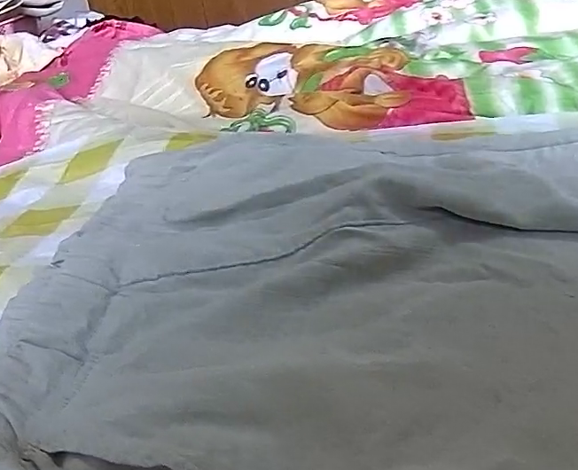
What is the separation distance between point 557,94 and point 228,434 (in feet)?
1.541

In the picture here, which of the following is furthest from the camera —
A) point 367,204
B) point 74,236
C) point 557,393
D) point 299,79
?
point 299,79

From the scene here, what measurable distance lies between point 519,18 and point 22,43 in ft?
3.049

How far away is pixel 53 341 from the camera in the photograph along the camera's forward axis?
1.026 ft

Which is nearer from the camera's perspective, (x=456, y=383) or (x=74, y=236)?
(x=456, y=383)

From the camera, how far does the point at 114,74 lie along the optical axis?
966mm

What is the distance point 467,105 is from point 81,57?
784mm

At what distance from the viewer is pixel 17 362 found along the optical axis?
0.966ft

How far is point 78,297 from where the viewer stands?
339mm

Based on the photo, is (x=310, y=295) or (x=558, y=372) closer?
(x=558, y=372)

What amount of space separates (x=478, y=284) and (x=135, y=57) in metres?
0.787

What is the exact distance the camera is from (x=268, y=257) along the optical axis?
342 mm

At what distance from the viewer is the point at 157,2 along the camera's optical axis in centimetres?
228.4

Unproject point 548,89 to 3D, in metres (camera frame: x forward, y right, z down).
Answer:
(0.571, 0.235, -0.145)

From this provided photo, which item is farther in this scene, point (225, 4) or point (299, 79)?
point (225, 4)

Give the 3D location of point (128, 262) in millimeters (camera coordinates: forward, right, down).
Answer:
(371, -92, 14)

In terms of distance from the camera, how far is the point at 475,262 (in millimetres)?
311

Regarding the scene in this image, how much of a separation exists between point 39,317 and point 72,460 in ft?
0.358

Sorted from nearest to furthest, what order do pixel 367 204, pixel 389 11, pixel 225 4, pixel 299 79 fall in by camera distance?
pixel 367 204 → pixel 299 79 → pixel 389 11 → pixel 225 4

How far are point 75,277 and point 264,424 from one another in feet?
0.550

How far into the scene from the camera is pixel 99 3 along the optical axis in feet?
7.558

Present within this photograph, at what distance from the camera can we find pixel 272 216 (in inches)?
14.48

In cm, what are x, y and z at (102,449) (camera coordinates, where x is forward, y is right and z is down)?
(24.1, -7.4, 8.1)
